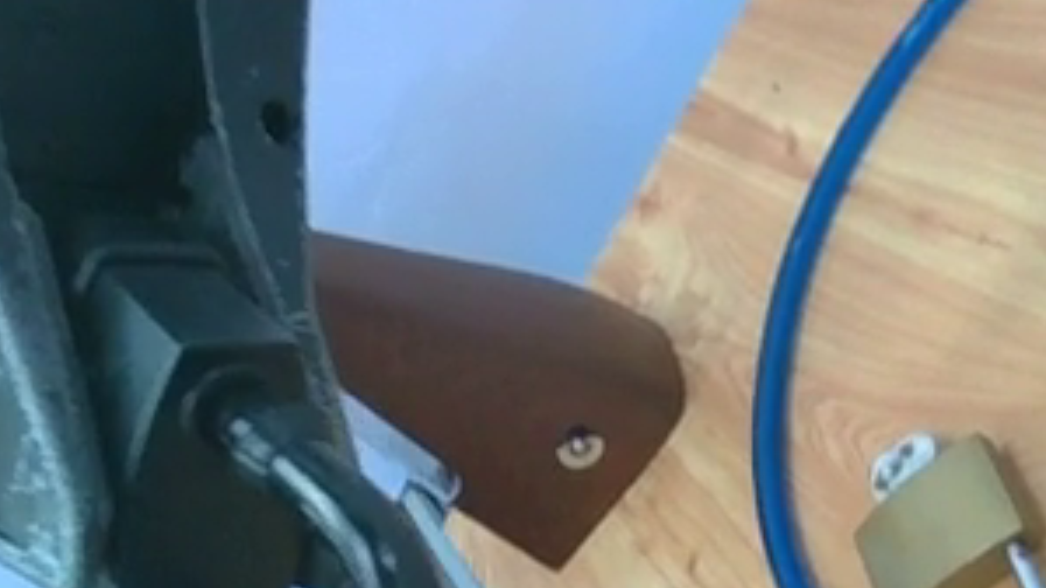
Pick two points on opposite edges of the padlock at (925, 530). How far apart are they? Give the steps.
Actual size ~ 5.6 cm
Edge pixels: (867, 569), (1010, 474)
Size in the image = sqrt((1010 - 867)**2 + (569 - 474)**2) = 172 px
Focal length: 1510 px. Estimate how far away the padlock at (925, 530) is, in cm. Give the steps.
Depth = focal length * actual size / size in the image = 1510 * 5.6 / 172 = 49.2 cm
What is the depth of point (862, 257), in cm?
59.4
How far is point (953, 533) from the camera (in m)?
0.475
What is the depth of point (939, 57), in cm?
60.2
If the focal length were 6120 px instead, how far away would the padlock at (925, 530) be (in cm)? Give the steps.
Depth = focal length * actual size / size in the image = 6120 * 5.6 / 172 = 199.3 cm
